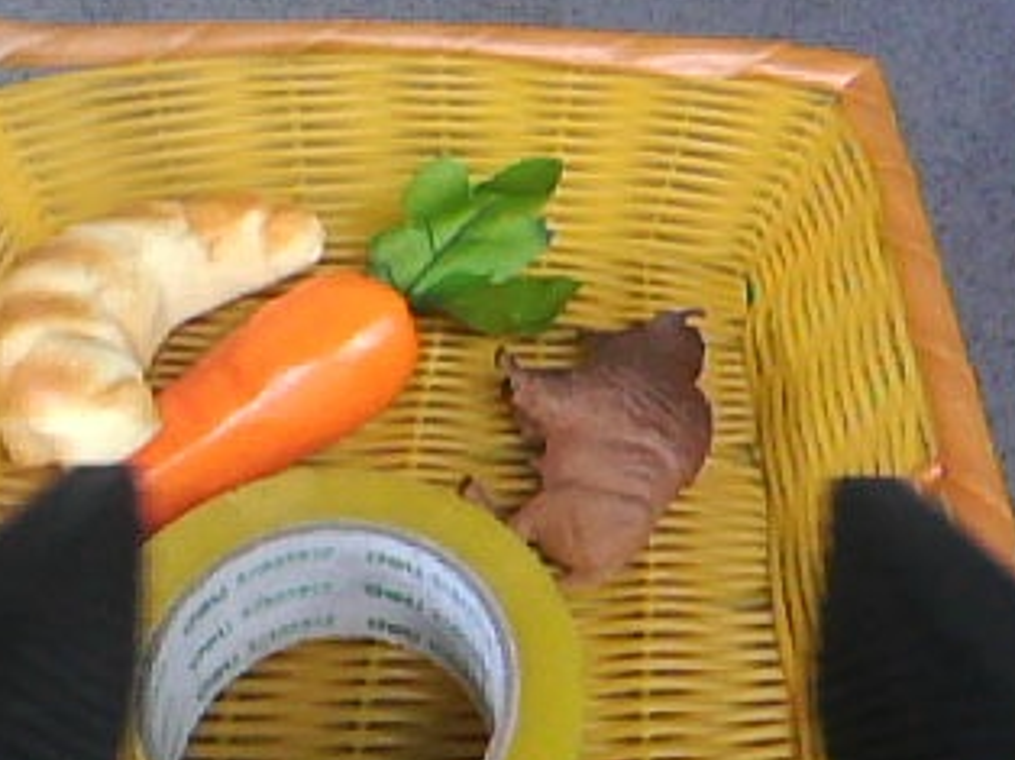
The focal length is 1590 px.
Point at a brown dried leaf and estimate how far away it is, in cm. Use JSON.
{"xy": [609, 441], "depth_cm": 41.8}
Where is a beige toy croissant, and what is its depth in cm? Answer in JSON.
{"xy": [114, 315], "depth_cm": 41.6}
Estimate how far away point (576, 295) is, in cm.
48.7
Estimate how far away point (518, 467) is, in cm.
44.5
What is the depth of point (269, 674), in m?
0.40
